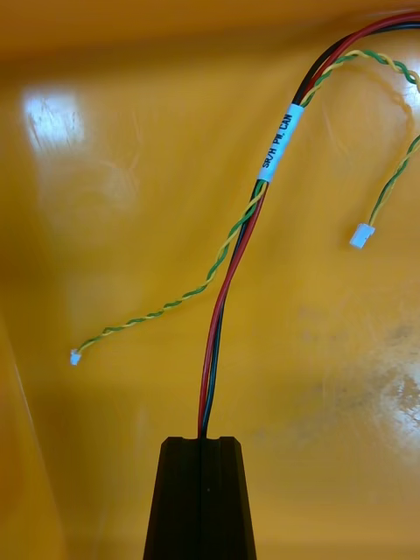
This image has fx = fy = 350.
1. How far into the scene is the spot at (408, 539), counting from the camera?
166 mm
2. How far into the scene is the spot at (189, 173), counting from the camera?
123 mm
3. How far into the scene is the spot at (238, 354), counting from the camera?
143 mm
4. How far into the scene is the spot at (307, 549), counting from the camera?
172 mm
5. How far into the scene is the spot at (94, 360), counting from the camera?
148 mm
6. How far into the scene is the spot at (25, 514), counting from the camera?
158 mm
